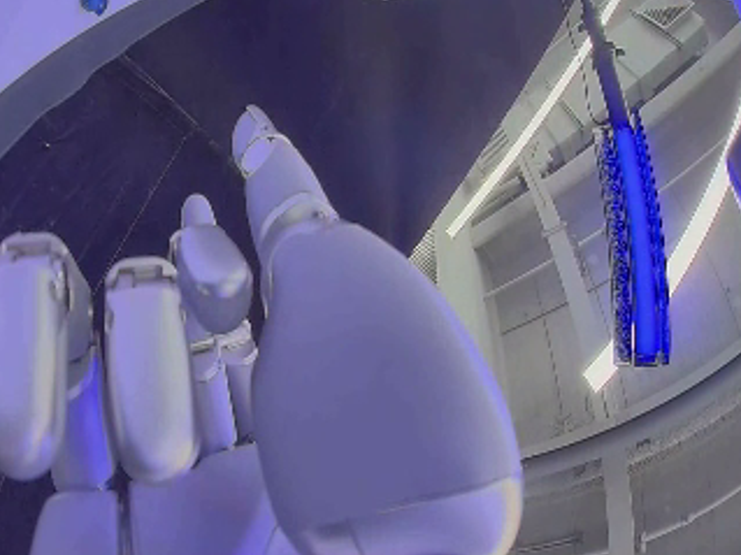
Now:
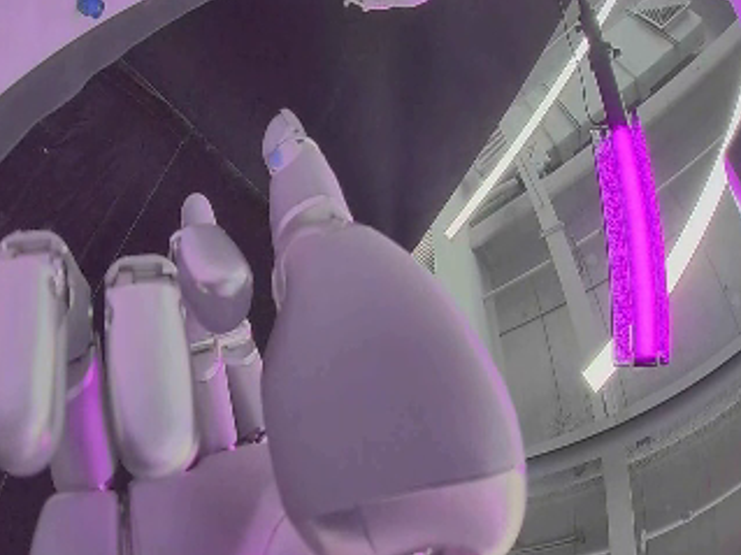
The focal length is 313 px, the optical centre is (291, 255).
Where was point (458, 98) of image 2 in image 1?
[461, 97]
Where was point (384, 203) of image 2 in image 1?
[387, 201]
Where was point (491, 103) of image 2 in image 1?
[493, 102]
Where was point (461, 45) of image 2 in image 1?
[463, 43]
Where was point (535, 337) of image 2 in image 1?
[536, 337]
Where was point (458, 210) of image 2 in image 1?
[460, 208]
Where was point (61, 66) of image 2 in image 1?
[64, 61]
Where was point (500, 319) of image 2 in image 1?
[501, 318]
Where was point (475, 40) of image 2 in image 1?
[477, 39]
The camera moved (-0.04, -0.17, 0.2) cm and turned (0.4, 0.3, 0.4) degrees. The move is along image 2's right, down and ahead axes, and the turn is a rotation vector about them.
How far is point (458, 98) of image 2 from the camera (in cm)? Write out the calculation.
Same point in image 1: (461, 97)
Lens distortion: too large to triangulate
Depth by eye: about 111.1 cm
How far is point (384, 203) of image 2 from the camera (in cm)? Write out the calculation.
Same point in image 1: (387, 201)
Lens distortion: too large to triangulate
Depth by eye: about 127.7 cm
